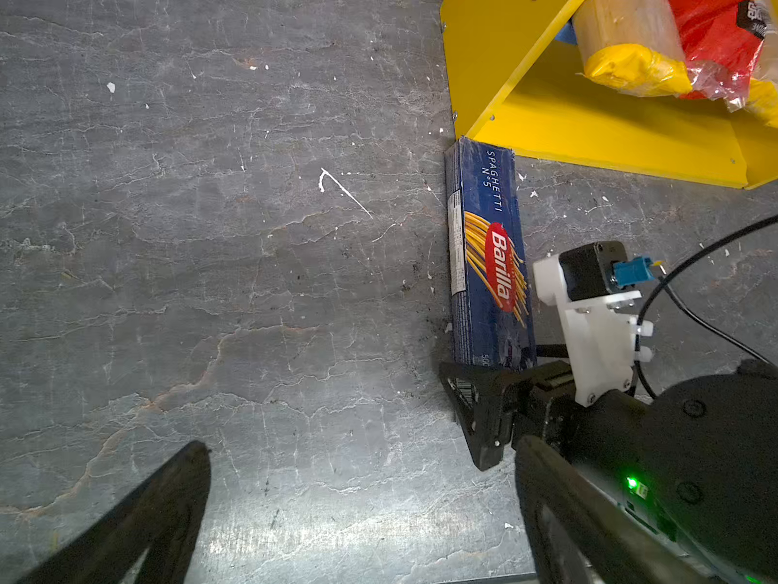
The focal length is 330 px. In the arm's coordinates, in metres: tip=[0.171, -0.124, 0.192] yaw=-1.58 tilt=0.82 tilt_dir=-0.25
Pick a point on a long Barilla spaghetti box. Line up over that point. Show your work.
Long Barilla spaghetti box: pixel (492, 323)
Spot straight below the gripper: (302, 420)
Gap right in the picture ≈ 0.165 m
Gap up in the picture ≈ 0.076 m
Picture right, in the arm's axes = (cos(yaw), sin(yaw)) = (cos(-1.58), sin(-1.58)) = (-0.009, -1.000)
Picture up, in the arm's axes = (-sin(yaw), cos(yaw)) = (1.000, -0.009)
Move = gap right × picture right + gap up × picture up = 0.165 × (-0.009, -1.000) + 0.076 × (1.000, -0.009) = (0.075, -0.166) m
Goal = tip + move = (0.171, -0.124) + (0.075, -0.166) = (0.246, -0.290) m
Length of the move = √(0.075² + (-0.166)²) = 0.182 m
Lined up already (within 0.02 m)? 0.182 ≥ 0.02, so no
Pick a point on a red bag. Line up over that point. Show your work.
Red bag: pixel (722, 27)
Spot straight below the gripper: (302, 420)
Gap right in the picture ≈ 0.266 m
Gap up in the picture ≈ 0.249 m
Picture right, in the arm's axes = (cos(yaw), sin(yaw)) = (cos(-1.58), sin(-1.58)) = (-0.009, -1.000)
Picture up, in the arm's axes = (-sin(yaw), cos(yaw)) = (1.000, -0.009)
Move = gap right × picture right + gap up × picture up = 0.266 × (-0.009, -1.000) + 0.249 × (1.000, -0.009) = (0.247, -0.268) m
Goal = tip + move = (0.171, -0.124) + (0.247, -0.268) = (0.418, -0.392) m
Length of the move = √(0.247² + (-0.268)²) = 0.364 m
Lined up already (within 0.02 m)? 0.364 ≥ 0.02, so no
